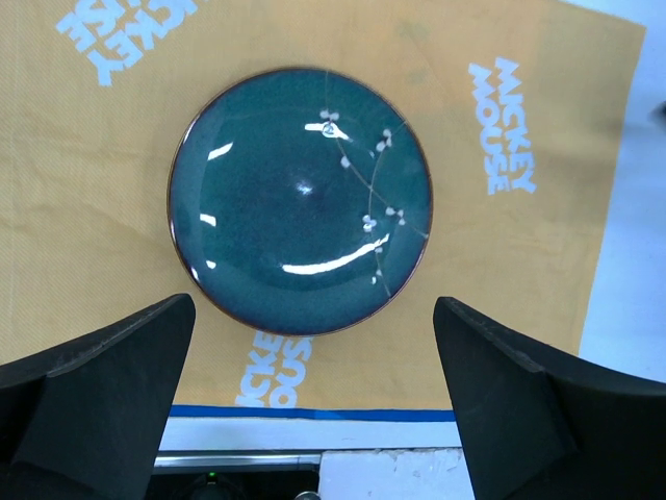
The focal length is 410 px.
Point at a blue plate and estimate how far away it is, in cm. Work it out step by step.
Location: (301, 198)
Edge pixels: (300, 69), (300, 334)
Size in pixels = 334 - 69 = 265 px
True size ≈ 21.0 cm
Depth = focal length · true size / size in pixels = 410 · 21.0 / 265 = 32.5 cm
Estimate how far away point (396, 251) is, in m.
0.35
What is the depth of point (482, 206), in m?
0.38
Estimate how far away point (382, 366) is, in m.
0.39
